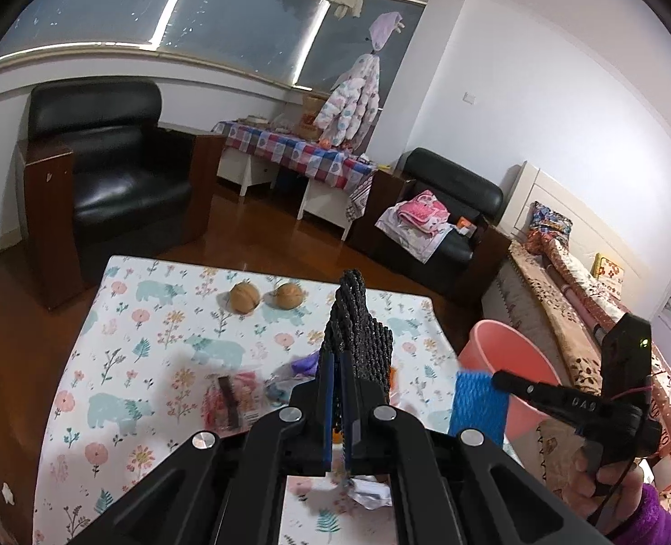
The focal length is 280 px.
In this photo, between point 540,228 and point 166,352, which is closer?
point 166,352

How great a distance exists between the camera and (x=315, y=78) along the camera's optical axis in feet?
7.183

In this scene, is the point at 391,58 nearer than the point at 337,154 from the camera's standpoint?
No

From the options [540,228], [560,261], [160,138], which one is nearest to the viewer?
[160,138]

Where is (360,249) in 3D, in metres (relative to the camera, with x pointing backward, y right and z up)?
(-1.783, 0.160, 0.150)

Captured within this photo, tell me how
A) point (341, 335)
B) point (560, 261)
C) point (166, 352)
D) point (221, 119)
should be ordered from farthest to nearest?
point (221, 119) → point (560, 261) → point (166, 352) → point (341, 335)

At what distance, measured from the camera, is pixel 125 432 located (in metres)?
0.151

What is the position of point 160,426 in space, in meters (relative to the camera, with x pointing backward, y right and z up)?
(-0.174, -0.148, -0.126)

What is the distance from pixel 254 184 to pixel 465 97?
6.099ft

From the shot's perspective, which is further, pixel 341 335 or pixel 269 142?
pixel 269 142

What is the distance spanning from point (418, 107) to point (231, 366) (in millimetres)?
2237

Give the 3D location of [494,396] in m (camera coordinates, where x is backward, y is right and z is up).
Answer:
(-0.204, 0.143, -0.109)

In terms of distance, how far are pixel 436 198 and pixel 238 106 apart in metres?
1.708

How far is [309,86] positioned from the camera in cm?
224.3

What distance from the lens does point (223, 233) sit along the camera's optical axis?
4.841ft

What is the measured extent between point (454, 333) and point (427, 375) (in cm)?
114.4

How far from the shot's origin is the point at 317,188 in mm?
1809

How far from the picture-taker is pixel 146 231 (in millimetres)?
919

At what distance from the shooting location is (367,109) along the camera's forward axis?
5.896ft

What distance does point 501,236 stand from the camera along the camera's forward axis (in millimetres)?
1397

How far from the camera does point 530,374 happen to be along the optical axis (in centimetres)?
42.8

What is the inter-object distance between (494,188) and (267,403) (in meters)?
2.190

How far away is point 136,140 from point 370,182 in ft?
4.399
